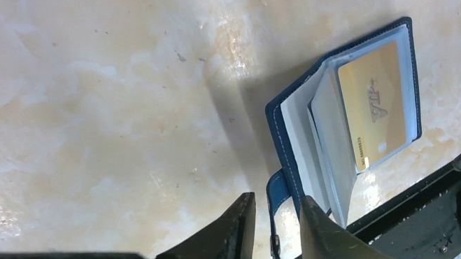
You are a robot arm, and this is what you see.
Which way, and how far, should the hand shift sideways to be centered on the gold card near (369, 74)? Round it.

0.07 m right.

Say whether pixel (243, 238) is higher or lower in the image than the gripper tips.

Lower.

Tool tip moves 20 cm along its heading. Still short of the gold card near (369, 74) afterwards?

No.

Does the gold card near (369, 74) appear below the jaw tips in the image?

No.

